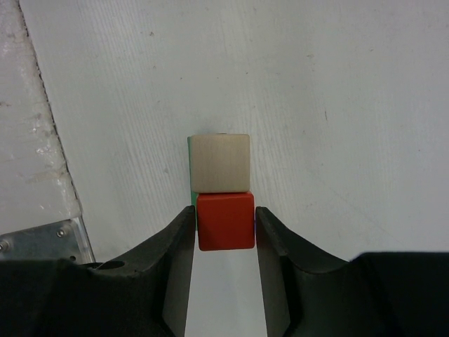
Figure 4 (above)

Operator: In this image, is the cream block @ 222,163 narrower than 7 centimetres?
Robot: Yes.
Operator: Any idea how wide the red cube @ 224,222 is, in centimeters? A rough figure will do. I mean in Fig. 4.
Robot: 3 centimetres.
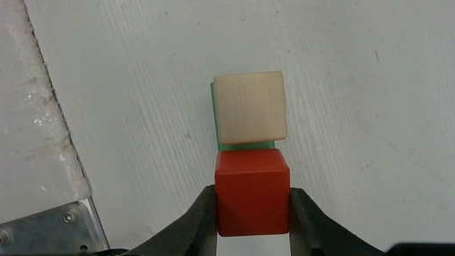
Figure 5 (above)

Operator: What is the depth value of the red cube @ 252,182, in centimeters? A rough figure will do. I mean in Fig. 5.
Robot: 13 centimetres.
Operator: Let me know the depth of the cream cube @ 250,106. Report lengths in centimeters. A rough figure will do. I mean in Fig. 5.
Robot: 15 centimetres.
